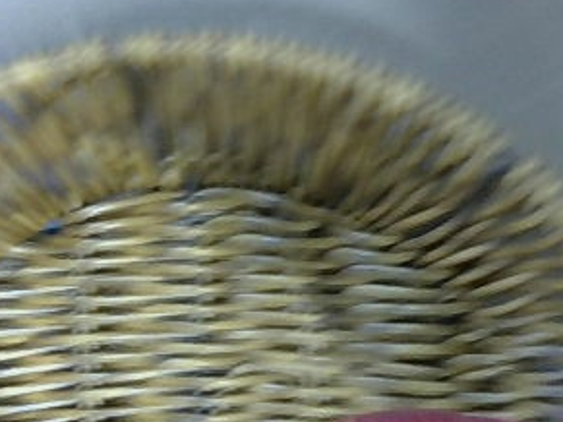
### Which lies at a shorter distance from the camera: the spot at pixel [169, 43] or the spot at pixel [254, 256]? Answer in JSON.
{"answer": "spot at pixel [169, 43]"}

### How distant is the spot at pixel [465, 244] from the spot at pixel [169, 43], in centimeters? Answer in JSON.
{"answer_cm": 9.5}

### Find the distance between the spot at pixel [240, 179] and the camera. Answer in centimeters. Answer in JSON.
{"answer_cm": 25.8}

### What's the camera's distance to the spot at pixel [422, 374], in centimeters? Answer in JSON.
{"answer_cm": 26.6}

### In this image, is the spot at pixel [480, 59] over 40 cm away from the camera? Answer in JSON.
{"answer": false}

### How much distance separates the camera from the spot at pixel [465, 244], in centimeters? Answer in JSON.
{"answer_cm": 24.8}

